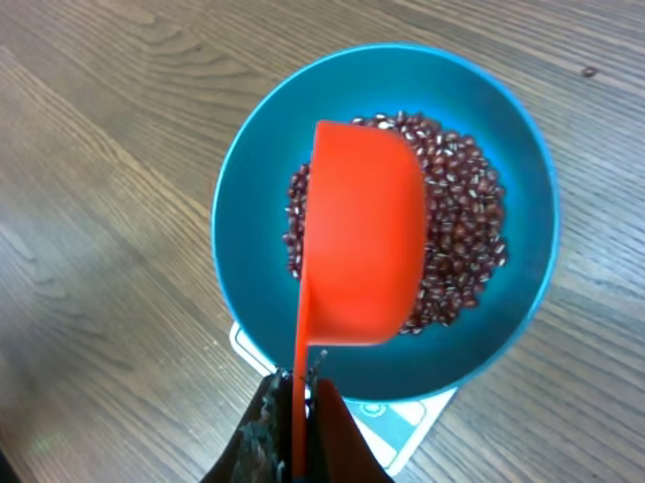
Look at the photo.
Is the spot at pixel (355, 91) farther from the camera than the spot at pixel (188, 220)?

no

What distance is the spot at pixel (360, 106) from the camera at?

Roughly 24.8 cm from the viewpoint.

What's the depth to the spot at pixel (444, 137)?

Looks like 23.6 cm.

Quick one: depth of the spot at pixel (316, 146)?

That's 10.4 cm.

Which would the camera see as farther away: the spot at pixel (583, 293) or the spot at pixel (74, 156)?

That's the spot at pixel (74, 156).

